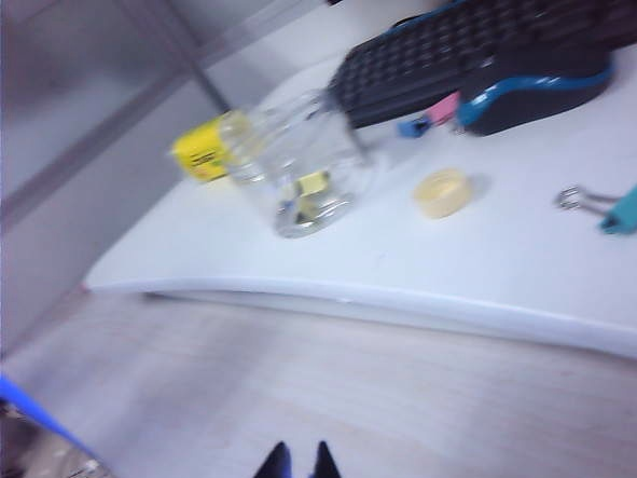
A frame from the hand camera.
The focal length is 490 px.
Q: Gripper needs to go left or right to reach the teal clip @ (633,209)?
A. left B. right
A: B
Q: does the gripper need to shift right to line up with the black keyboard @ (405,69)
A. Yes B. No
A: A
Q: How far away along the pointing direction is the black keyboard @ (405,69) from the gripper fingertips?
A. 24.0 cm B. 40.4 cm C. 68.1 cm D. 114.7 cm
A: B
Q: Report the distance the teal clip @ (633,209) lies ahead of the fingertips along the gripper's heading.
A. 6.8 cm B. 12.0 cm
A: B
